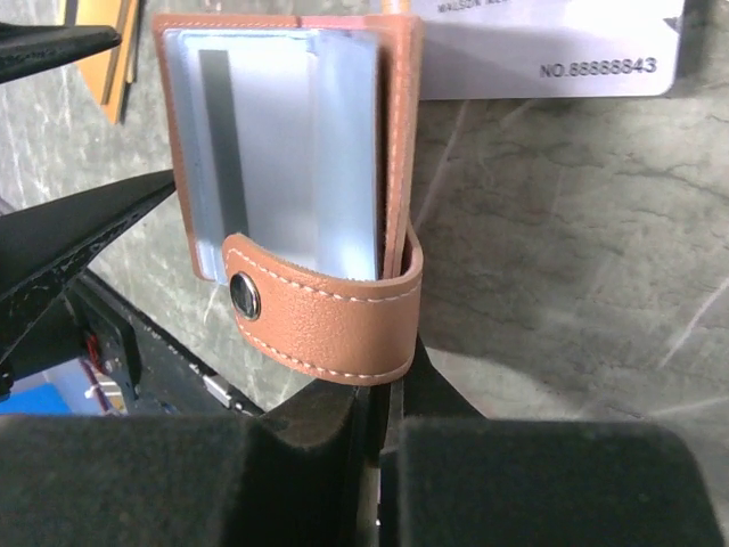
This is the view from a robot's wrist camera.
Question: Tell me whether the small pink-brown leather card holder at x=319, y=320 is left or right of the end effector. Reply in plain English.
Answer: Compared with the jaws, the small pink-brown leather card holder at x=319, y=320 is off to the left.

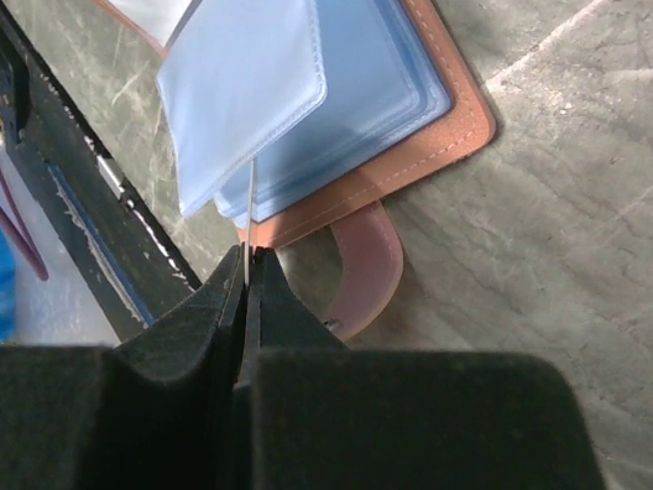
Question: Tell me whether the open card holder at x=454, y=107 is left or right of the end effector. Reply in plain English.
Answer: Compared with the jaws, the open card holder at x=454, y=107 is off to the right.

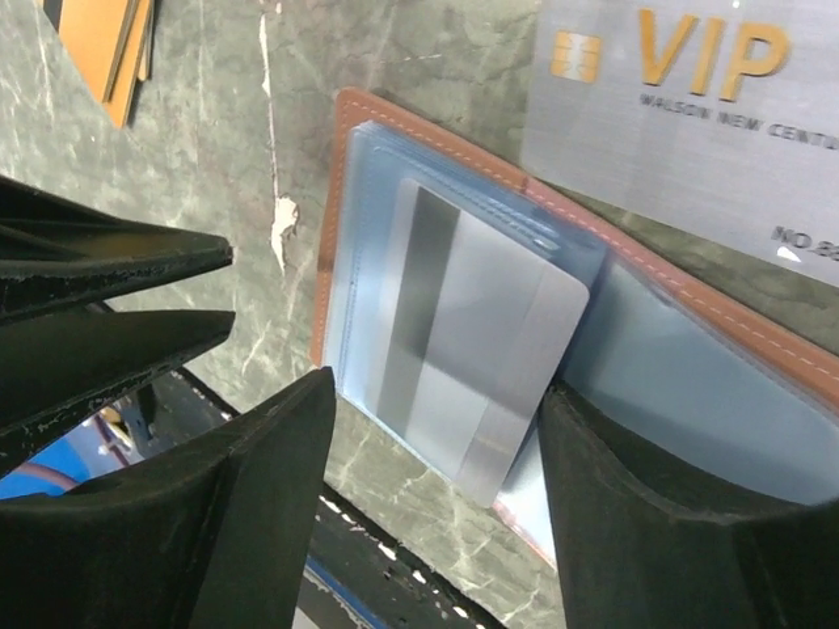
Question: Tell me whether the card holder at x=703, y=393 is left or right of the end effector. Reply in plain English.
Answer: Compared with the jaws, the card holder at x=703, y=393 is off to the right.

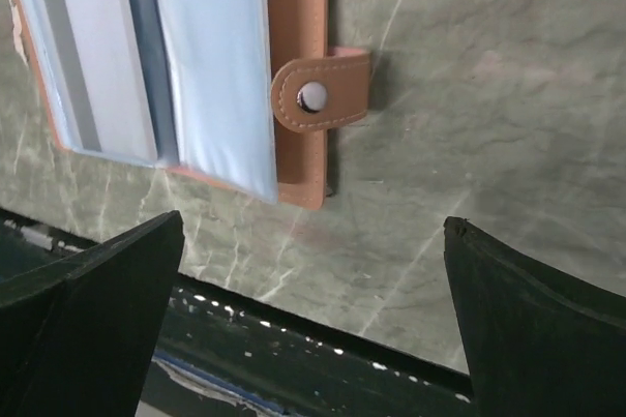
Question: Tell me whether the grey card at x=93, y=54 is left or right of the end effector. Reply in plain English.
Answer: Compared with the jaws, the grey card at x=93, y=54 is off to the left.

